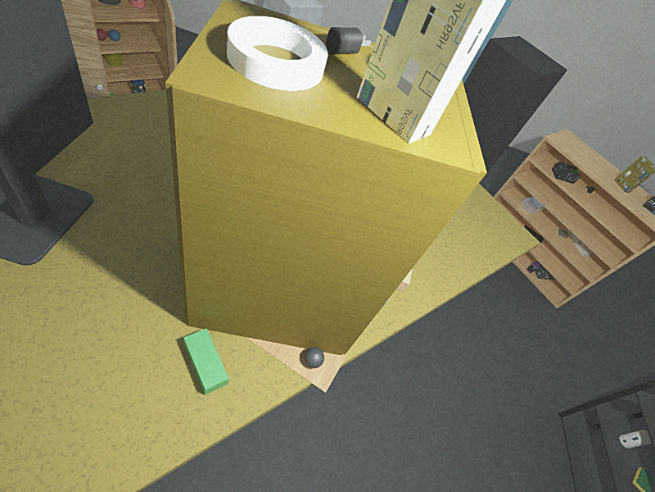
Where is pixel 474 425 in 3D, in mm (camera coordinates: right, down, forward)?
(695, 846, 1791)

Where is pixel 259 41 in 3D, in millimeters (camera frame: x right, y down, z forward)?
(-81, -245, 454)

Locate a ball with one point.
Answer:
(313,357)

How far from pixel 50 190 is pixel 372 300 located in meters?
0.787

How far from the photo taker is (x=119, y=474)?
61.1 centimetres

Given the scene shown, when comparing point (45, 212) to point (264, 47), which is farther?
point (45, 212)

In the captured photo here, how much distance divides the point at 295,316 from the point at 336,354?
180 millimetres

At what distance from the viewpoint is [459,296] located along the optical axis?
2241mm

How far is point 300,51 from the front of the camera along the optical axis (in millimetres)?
460

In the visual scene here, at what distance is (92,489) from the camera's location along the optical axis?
0.591 metres

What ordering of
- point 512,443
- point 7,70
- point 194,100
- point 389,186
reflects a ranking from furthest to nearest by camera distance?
point 512,443 → point 7,70 → point 389,186 → point 194,100

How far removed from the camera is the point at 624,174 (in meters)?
1.976

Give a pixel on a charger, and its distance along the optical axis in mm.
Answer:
(345, 40), 476 mm

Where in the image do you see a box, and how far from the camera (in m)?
(205, 361), 0.716 m

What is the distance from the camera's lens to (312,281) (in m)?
0.610

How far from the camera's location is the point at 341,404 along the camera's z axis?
66.56 inches

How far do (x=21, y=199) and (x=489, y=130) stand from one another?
1.735 m

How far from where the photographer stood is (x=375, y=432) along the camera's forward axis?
65.20 inches

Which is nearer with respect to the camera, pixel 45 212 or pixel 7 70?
pixel 7 70

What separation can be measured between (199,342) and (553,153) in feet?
7.898
